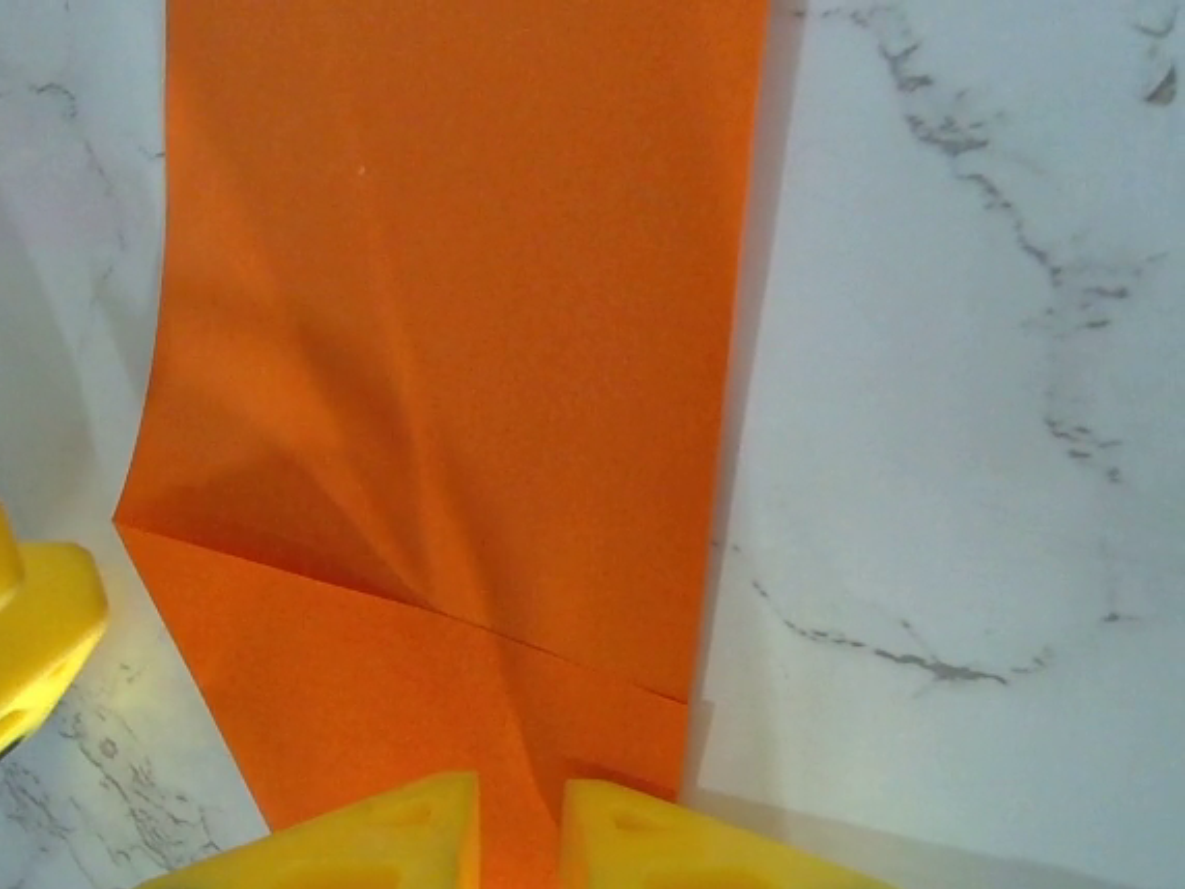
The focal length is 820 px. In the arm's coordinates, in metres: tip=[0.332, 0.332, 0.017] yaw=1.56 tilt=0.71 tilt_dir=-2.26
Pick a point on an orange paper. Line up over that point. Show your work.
Orange paper: pixel (427, 444)
Going straight down, the gripper lands at: (541, 810)
Gap right in the picture ≈ -0.015 m
Gap up in the picture ≈ 0.044 m
Picture right, in the arm's axes = (cos(yaw), sin(yaw)) = (cos(1.56), sin(1.56)) = (0.011, 1.000)
Picture up, in the arm's axes = (-sin(yaw), cos(yaw)) = (-1.000, 0.011)
Move = gap right × picture right + gap up × picture up = -0.015 × (0.011, 1.000) + 0.044 × (-1.000, 0.011) = (-0.044, -0.015) m
Goal = tip + move = (0.332, 0.332) + (-0.044, -0.015) = (0.288, 0.317) m
Length of the move = √((-0.044)² + (-0.015)²) = 0.046 m
Lined up already (within 0.02 m)? 0.046 ≥ 0.02, so no
